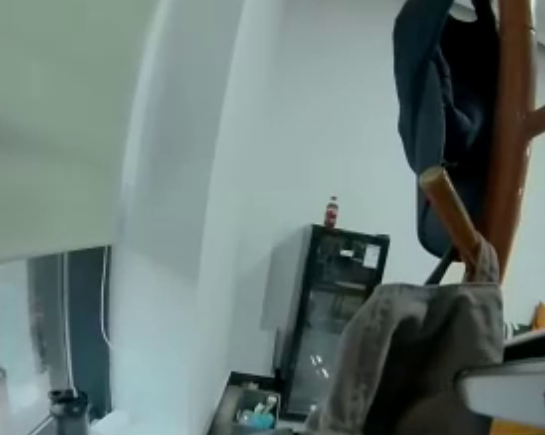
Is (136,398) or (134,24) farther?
(136,398)

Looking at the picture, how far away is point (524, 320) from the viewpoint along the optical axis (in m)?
1.734

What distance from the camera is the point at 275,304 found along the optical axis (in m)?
1.728

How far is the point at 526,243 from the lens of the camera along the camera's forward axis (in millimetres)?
1745

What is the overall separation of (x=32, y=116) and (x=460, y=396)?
2.037ft

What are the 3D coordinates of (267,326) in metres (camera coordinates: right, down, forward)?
(-0.033, 0.658, 1.727)

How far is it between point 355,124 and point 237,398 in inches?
64.98

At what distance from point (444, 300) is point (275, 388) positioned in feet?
5.811

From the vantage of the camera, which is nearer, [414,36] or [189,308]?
[414,36]

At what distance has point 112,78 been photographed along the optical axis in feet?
2.001

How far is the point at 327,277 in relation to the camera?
1405 mm

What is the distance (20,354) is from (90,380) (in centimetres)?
26.5

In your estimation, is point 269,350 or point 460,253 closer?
point 460,253

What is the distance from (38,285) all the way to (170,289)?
1.370ft

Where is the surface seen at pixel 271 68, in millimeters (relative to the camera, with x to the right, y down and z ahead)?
(-8, -778, 1542)

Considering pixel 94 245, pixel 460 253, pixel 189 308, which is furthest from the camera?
pixel 189 308

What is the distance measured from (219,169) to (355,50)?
1.460 m

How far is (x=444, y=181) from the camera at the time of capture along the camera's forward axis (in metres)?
0.172

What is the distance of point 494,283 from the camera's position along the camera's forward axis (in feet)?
0.587

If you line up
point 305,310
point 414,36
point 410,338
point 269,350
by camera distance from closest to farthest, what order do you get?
point 410,338 → point 414,36 → point 305,310 → point 269,350

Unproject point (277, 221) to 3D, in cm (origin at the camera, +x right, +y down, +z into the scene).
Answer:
(2.8, 2.1, 173.7)

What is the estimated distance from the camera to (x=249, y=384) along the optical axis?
5.472ft

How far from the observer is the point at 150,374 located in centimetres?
73.7
